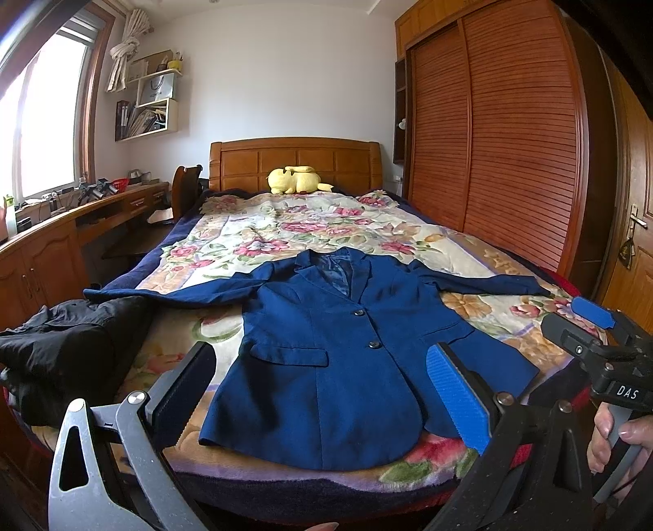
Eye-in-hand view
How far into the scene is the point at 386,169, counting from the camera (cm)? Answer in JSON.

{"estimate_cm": 206}

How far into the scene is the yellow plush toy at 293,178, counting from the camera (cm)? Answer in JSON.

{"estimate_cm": 167}

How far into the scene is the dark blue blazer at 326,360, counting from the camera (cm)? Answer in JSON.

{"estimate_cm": 38}

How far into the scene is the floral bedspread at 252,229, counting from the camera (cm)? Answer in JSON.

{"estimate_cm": 112}

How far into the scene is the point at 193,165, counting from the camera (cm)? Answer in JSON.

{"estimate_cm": 179}

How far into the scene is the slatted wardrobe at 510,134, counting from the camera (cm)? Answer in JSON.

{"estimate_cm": 71}

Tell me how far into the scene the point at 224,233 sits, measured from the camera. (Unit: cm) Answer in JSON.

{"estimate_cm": 109}

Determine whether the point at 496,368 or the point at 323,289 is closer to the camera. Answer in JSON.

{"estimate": "point at 496,368"}

